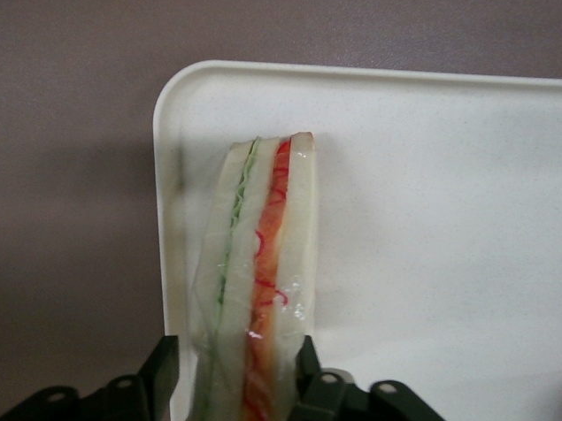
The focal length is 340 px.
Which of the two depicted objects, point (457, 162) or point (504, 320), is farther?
point (504, 320)

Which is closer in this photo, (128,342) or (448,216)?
(448,216)

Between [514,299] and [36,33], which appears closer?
[36,33]

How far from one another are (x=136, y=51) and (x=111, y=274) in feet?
0.44

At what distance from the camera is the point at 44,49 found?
0.18 m

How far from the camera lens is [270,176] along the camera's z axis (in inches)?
6.07

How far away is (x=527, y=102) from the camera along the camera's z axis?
180 mm

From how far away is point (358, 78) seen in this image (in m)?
0.18

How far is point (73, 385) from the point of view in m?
0.24

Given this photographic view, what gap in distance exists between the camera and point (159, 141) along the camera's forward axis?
0.19 metres

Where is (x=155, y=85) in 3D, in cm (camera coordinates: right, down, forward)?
(-6.8, -6.8, 18.6)

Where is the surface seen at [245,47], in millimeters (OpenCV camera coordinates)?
(-18, -85, 179)

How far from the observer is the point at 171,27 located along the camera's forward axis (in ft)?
0.58

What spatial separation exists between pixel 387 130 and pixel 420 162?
0.03m

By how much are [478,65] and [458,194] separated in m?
0.07

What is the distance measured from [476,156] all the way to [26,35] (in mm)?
249

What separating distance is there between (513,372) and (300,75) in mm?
232

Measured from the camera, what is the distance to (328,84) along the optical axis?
181 mm

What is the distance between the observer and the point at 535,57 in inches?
6.91

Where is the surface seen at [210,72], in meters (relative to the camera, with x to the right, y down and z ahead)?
(-0.037, -0.073, 0.182)

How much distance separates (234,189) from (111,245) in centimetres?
10.6
